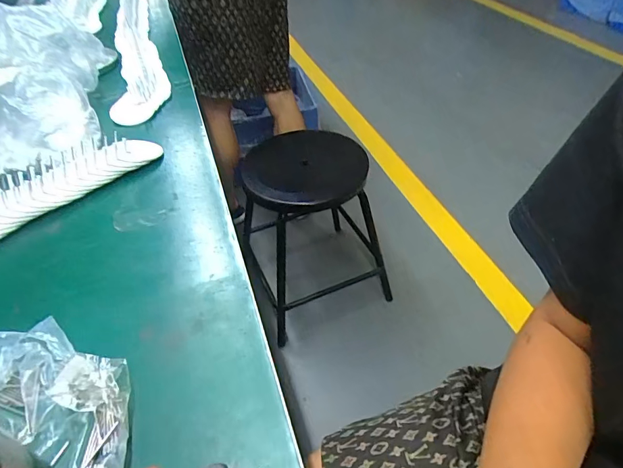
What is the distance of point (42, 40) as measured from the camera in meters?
0.580

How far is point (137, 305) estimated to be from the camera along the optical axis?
0.365 meters

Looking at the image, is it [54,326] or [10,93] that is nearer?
[54,326]

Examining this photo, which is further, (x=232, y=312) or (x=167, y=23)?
(x=167, y=23)

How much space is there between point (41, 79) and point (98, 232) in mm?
266

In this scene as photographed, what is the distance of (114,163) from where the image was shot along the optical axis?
49.4 centimetres

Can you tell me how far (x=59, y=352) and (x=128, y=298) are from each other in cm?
7.1

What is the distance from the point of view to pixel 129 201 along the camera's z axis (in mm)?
468

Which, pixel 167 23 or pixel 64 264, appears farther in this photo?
pixel 167 23

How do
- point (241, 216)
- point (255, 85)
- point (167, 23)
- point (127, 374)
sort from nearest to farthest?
point (127, 374), point (167, 23), point (255, 85), point (241, 216)

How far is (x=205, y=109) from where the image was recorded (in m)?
1.117

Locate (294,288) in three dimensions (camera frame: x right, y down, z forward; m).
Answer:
(-0.048, 0.158, 1.196)

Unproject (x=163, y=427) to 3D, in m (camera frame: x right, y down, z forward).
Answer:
(-0.102, 0.133, 0.284)

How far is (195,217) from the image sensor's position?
0.448 meters

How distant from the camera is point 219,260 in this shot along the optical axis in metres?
0.399

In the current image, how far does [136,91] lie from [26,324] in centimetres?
38.8

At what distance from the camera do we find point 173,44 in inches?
32.16

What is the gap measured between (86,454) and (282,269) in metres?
0.970

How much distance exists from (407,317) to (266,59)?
82.7cm

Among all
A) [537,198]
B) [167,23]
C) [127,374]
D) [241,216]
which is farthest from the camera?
[241,216]

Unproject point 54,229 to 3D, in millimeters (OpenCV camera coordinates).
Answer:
(-270, -5, 433)

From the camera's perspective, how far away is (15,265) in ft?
1.311

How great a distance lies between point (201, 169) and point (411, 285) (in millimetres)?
883
